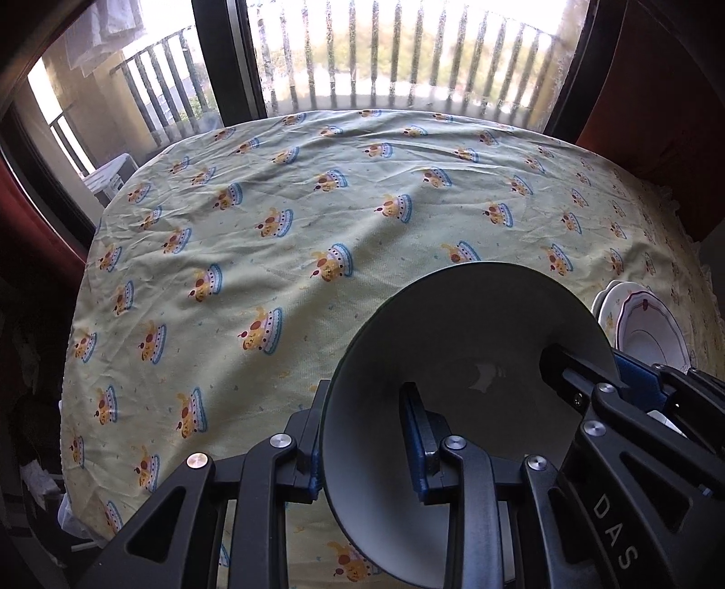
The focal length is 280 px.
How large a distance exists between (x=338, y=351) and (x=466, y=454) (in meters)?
0.140

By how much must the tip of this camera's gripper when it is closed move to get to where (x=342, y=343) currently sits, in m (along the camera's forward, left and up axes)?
(0.072, 0.016, 0.015)

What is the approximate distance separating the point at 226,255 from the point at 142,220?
0.569 ft

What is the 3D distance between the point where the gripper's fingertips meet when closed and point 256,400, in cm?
9.7

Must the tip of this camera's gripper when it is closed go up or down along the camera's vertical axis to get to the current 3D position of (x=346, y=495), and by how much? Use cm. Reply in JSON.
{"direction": "down", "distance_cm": 2.0}

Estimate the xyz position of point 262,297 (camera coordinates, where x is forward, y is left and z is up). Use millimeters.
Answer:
(215, 84, 16)

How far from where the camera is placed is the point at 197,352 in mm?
196

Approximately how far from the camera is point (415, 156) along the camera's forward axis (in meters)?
0.300

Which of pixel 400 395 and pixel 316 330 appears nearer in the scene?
pixel 400 395

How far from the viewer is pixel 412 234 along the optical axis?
0.244 m

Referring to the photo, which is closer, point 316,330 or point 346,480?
point 346,480

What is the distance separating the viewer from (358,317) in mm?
210

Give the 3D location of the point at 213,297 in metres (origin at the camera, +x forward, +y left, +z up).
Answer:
(0.214, 0.130, 0.016)

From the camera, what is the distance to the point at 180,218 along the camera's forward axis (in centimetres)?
25.6

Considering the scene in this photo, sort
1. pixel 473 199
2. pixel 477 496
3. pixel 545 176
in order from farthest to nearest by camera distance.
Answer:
1. pixel 545 176
2. pixel 473 199
3. pixel 477 496

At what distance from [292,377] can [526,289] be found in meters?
0.158

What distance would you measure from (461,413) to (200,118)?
246.2 cm

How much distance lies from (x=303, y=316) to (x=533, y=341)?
0.508 feet

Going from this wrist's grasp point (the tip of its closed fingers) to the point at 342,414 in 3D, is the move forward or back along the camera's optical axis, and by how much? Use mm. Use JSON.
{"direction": "back", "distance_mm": 46}

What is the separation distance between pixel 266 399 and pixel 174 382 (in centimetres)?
8.6

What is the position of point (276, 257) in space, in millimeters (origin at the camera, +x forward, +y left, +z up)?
(232, 78, 52)

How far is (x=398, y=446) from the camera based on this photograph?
0.105 m

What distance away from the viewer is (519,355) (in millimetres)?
113

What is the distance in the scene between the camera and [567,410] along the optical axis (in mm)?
99

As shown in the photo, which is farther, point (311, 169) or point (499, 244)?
point (311, 169)

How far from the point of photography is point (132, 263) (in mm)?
232

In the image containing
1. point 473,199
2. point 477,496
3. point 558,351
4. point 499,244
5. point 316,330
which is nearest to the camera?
point 477,496
